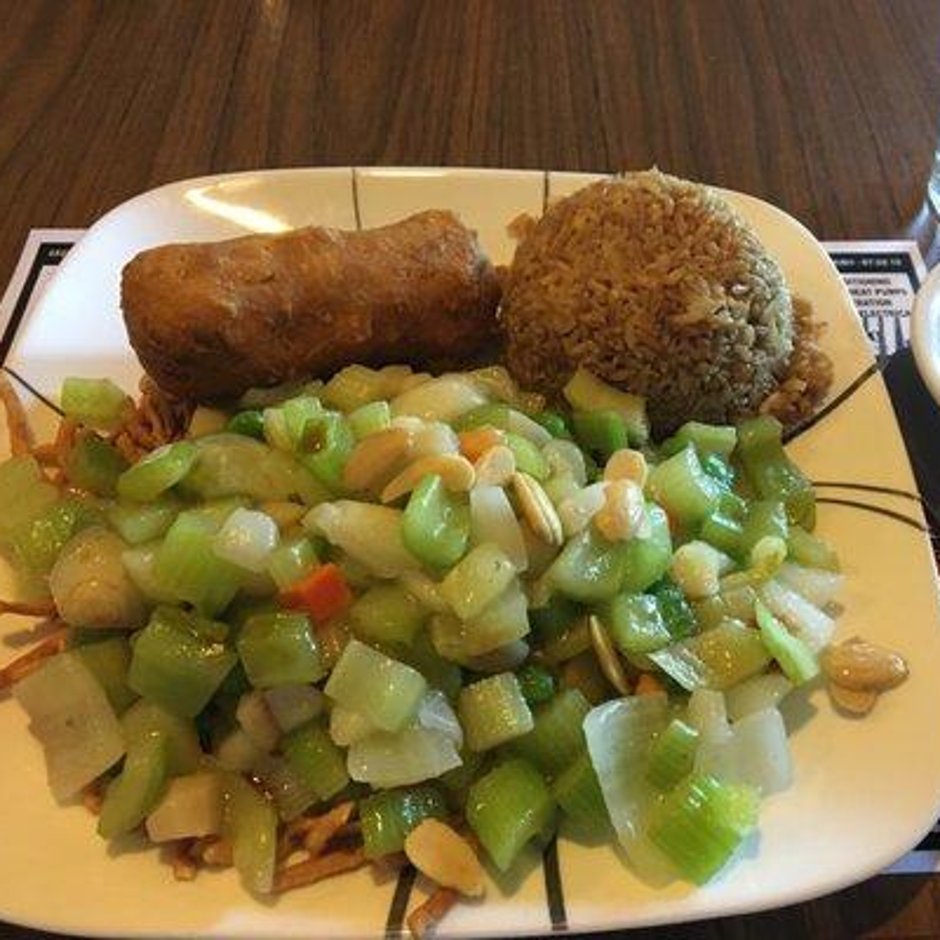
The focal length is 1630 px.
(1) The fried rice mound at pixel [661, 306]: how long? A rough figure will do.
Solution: 10cm
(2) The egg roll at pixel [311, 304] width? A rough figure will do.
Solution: 4cm
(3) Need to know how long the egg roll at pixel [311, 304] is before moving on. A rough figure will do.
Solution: 11cm
